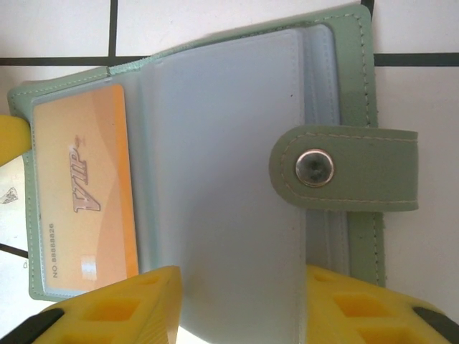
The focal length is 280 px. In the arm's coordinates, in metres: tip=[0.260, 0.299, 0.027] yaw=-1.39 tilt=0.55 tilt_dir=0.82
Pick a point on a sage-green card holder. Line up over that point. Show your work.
Sage-green card holder: at (267, 171)
Where the gripper would land: (235, 279)
Gap right in the image ≈ 0.013 m
Gap up in the image ≈ 0.035 m
Image right, in the arm's axes = (cos(yaw), sin(yaw)) = (cos(-1.39), sin(-1.39)) = (0.180, -0.984)
Image up, in the arm's axes = (-sin(yaw), cos(yaw)) = (0.984, 0.180)
Move = gap right × image right + gap up × image up = 0.013 × (0.180, -0.984) + 0.035 × (0.984, 0.180) = (0.037, -0.006) m
New position = tip + move = (0.260, 0.299) + (0.037, -0.006) = (0.297, 0.293) m
Distance to move = √(0.037² + (-0.006)²) = 0.037 m
Lined up before moving (within 0.02 m)? 0.037 ≥ 0.02, so no
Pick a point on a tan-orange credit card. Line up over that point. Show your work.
Tan-orange credit card: at (88, 254)
Where the gripper would land: (235, 279)
Gap right in the image ≈ -0.070 m
Gap up in the image ≈ 0.001 m
Image right, in the arm's axes = (cos(yaw), sin(yaw)) = (cos(-1.39), sin(-1.39)) = (0.180, -0.984)
Image up, in the arm's axes = (-sin(yaw), cos(yaw)) = (0.984, 0.180)
Move = gap right × image right + gap up × image up = -0.070 × (0.180, -0.984) + 0.001 × (0.984, 0.180) = (-0.012, 0.069) m
New position = tip + move = (0.260, 0.299) + (-0.012, 0.069) = (0.248, 0.368) m
Distance to move = √((-0.012)² + 0.069²) = 0.070 m
Lined up before moving (within 0.02 m)? 0.070 ≥ 0.02, so no
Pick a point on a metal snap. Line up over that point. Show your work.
Metal snap: at (314, 168)
Where the gripper would land: (235, 279)
Gap right in the image ≈ 0.026 m
Gap up in the image ≈ 0.036 m
Image right, in the arm's axes = (cos(yaw), sin(yaw)) = (cos(-1.39), sin(-1.39)) = (0.180, -0.984)
Image up, in the arm's axes = (-sin(yaw), cos(yaw)) = (0.984, 0.180)
Move = gap right × image right + gap up × image up = 0.026 × (0.180, -0.984) + 0.036 × (0.984, 0.180) = (0.040, -0.019) m
New position = tip + move = (0.260, 0.299) + (0.040, -0.019) = (0.300, 0.280) m
Distance to move = √(0.040² + (-0.019)²) = 0.044 m
Lined up before moving (within 0.02 m)? 0.044 ≥ 0.02, so no
